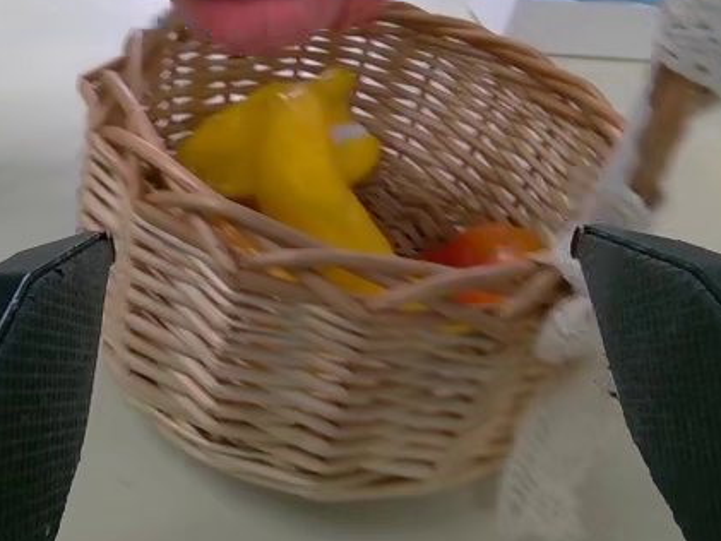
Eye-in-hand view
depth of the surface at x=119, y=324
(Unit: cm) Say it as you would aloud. twenty centimetres
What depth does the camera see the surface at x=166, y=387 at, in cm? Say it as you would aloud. twenty centimetres
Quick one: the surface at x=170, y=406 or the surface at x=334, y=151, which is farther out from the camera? the surface at x=334, y=151
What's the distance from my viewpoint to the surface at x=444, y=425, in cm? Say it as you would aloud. nineteen centimetres
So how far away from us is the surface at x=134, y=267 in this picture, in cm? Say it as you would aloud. eighteen centimetres
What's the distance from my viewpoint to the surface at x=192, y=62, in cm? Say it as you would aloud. twenty-six centimetres
